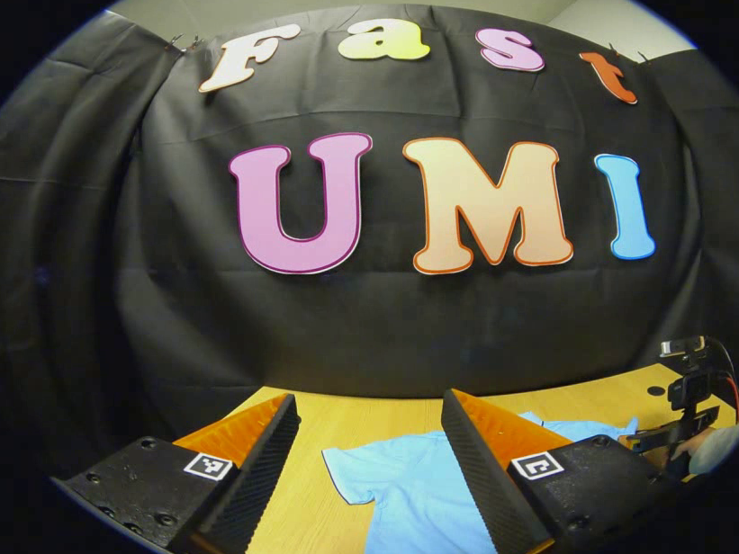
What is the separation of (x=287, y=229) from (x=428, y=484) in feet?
1.83

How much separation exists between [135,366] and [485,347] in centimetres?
92.2

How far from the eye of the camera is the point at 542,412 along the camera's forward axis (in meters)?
0.43

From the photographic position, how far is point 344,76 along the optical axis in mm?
540

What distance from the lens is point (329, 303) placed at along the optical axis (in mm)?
545

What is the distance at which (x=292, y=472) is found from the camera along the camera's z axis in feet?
1.09

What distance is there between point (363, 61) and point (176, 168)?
577mm

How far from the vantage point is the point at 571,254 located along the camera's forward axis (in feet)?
1.57

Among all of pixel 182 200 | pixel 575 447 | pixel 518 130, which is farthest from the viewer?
pixel 182 200

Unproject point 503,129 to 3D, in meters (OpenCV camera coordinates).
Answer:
(0.289, -0.363, 0.496)

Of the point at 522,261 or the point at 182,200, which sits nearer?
the point at 522,261

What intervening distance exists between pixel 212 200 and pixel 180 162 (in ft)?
0.67

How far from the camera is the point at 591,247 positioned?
47.0cm

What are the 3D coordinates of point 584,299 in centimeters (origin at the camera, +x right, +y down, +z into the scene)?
(45.3, 5.4, 48.3)

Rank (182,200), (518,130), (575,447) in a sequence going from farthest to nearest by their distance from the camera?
(182,200), (518,130), (575,447)

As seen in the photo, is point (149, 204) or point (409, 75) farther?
point (149, 204)

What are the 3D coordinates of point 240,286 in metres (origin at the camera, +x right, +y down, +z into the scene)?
(-0.271, 0.023, 0.564)

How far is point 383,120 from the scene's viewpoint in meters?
0.53

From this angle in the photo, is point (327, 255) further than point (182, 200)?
No

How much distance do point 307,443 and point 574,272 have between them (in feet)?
2.06

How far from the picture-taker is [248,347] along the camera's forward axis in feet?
1.92

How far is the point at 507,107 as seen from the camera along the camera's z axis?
496 millimetres

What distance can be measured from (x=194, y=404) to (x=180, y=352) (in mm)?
169
